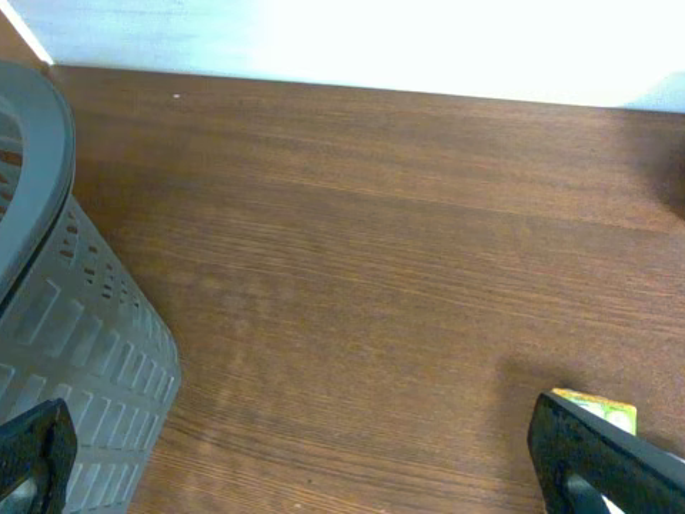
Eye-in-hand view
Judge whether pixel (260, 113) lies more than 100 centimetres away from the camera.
No.
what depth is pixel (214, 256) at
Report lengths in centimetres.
46.4 centimetres.
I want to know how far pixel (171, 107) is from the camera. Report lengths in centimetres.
56.3 centimetres.
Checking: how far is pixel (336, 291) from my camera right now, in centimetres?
44.0 centimetres.
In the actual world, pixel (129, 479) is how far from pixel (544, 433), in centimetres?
33.0 centimetres.
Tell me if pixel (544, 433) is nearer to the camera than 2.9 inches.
No.
